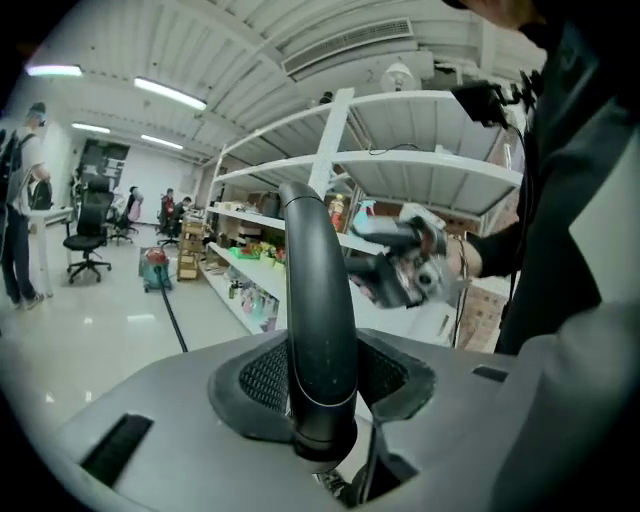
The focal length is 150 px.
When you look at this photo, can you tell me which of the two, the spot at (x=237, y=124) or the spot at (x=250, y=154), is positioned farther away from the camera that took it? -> the spot at (x=237, y=124)
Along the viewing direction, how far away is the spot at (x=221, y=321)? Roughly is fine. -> 1.2 m
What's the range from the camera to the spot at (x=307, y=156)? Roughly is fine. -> 0.8 m
